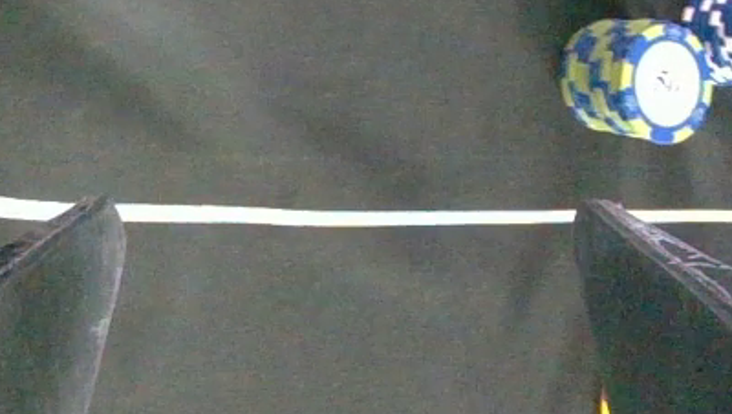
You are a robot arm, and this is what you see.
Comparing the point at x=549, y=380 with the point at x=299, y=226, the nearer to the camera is the point at x=299, y=226.
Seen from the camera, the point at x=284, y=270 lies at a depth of 24.2 centimetres.
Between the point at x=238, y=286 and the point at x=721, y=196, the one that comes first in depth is the point at x=238, y=286.
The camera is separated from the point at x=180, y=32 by 21.9 centimetres.
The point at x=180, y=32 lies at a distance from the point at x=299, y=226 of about 6.8 centimetres.
